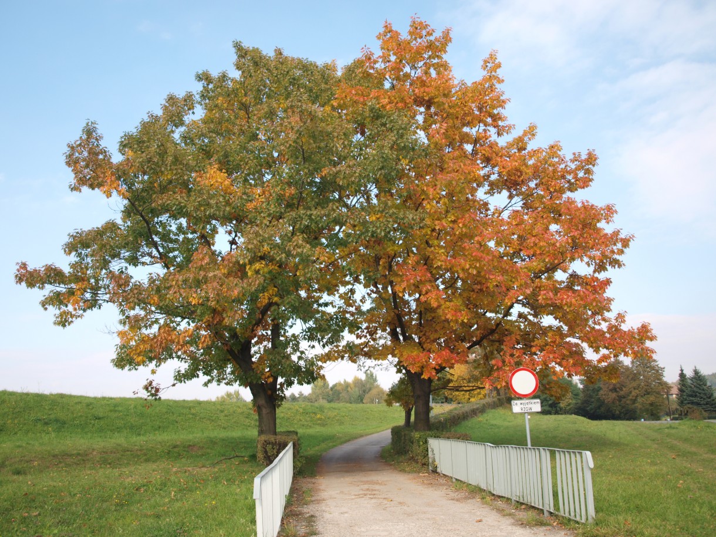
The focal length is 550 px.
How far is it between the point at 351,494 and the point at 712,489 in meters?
7.27

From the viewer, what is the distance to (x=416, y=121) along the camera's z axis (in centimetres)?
1803

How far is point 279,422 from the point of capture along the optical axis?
1550 inches

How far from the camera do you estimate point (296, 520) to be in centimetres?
912

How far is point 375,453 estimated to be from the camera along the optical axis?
25.1m

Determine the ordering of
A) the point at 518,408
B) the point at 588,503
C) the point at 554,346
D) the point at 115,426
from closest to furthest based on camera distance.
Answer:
the point at 588,503 < the point at 518,408 < the point at 554,346 < the point at 115,426

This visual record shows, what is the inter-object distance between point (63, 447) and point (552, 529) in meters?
18.8

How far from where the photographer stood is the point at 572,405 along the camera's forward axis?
6397 cm

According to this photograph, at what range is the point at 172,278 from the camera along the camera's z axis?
1412 centimetres

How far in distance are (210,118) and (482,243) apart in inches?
399

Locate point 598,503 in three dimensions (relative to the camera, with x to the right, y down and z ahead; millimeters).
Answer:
(3815, 3717, 8633)

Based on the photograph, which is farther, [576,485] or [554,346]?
[554,346]

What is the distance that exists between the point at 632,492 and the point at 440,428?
42.6 feet

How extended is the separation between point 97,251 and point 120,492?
6.66 meters

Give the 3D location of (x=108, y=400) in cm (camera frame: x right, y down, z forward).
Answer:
(-1529, 811, 3347)

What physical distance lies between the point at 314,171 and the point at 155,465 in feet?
36.2

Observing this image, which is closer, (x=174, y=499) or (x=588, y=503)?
(x=588, y=503)

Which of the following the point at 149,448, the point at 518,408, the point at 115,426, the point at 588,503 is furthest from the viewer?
the point at 115,426

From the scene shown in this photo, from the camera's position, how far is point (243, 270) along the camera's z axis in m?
15.5

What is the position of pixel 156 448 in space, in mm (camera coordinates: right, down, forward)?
(-8060, 7201, 21859)

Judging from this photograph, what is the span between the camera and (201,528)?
8242mm

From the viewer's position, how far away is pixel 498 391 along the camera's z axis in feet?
175

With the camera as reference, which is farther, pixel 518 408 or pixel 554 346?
pixel 554 346
